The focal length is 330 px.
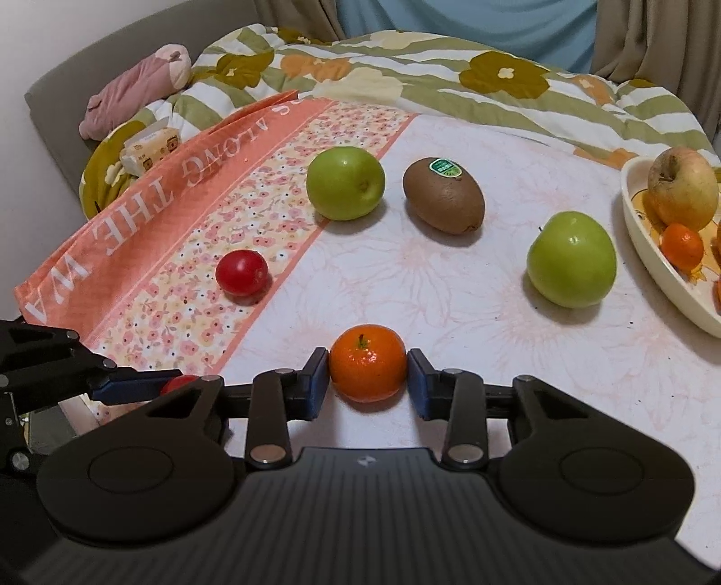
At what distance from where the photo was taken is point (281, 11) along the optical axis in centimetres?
117.8

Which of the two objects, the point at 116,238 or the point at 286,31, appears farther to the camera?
the point at 286,31

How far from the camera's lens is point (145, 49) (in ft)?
2.562

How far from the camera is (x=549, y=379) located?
155 millimetres

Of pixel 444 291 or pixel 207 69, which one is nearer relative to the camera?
pixel 444 291

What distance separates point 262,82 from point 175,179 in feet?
2.641

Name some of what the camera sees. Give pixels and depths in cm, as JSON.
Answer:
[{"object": "brown kiwi", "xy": [444, 195], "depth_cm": 20.3}, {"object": "cream bowl", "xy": [649, 266], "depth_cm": 16.7}, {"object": "small orange", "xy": [367, 368], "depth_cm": 12.8}, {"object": "pink plush toy", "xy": [134, 90], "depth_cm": 70.4}, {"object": "tissue pack", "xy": [150, 149], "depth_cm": 63.9}, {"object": "flowered blanket", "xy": [405, 67], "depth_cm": 85.6}]

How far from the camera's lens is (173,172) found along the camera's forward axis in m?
0.252

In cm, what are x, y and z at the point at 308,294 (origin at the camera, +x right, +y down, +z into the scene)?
(-3.5, 1.1, 20.6)

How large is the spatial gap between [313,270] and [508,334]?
127 millimetres

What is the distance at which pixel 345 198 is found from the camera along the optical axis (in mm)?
214

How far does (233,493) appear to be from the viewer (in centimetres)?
4.5

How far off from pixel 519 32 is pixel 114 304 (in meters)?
1.570

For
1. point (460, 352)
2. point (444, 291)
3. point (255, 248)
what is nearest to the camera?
point (460, 352)

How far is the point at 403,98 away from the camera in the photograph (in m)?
0.723

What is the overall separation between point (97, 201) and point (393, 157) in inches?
32.05

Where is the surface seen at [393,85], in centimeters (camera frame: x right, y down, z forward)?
(7.3, -49.4, 76.9)

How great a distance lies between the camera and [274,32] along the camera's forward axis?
1078mm
